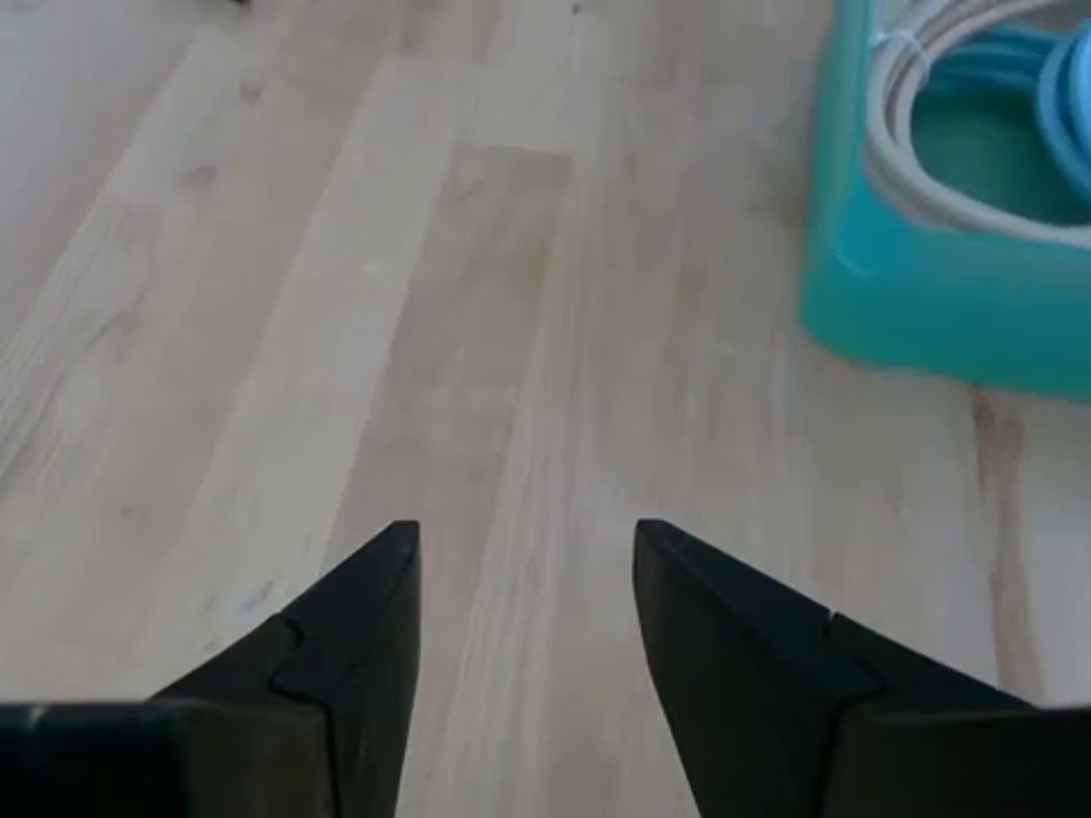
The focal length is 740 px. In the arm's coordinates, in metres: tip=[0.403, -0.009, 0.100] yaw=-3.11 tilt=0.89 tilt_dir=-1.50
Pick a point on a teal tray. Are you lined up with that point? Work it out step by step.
Teal tray: pixel (998, 310)
Spot straight below the gripper: (513, 686)
Gap right in the picture ≈ 0.140 m
Gap up in the picture ≈ 0.093 m
Picture right, in the arm's axes = (cos(yaw), sin(yaw)) = (cos(-3.11), sin(-3.11)) = (-1.000, -0.032)
Picture up, in the arm's axes = (-sin(yaw), cos(yaw)) = (0.032, -1.000)
Move = gap right × picture right + gap up × picture up = 0.140 × (-1.000, -0.032) + 0.093 × (0.032, -1.000) = (-0.137, -0.097) m
Goal = tip + move = (0.403, -0.009) + (-0.137, -0.097) = (0.266, -0.106) m
Length of the move = √((-0.137)² + (-0.097)²) = 0.168 m
Lined up (within 0.02 m)? 0.168 ≥ 0.02, so no
